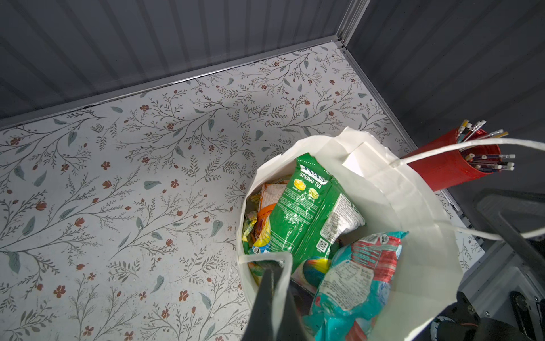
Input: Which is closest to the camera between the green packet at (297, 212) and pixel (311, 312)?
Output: pixel (311, 312)
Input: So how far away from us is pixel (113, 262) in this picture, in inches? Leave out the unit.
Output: 13.5
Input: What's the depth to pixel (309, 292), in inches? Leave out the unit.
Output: 10.1
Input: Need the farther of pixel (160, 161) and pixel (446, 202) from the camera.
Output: pixel (446, 202)
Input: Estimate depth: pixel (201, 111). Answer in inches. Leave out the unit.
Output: 18.7
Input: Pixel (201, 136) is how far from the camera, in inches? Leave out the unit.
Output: 17.8
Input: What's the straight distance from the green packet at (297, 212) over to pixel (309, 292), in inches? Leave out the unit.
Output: 4.0
